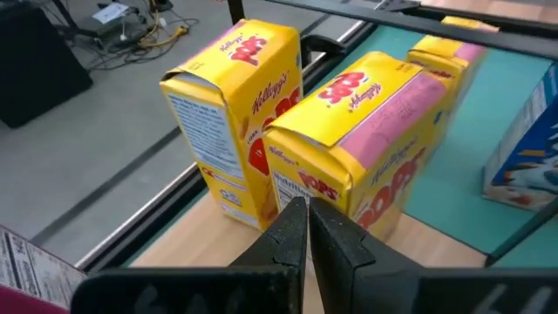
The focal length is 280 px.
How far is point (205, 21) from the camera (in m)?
2.685
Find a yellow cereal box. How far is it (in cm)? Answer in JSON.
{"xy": [233, 87], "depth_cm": 12.7}
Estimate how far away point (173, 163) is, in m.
1.493
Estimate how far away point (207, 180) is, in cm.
18.9
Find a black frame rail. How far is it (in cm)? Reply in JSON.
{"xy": [126, 240], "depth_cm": 25.3}
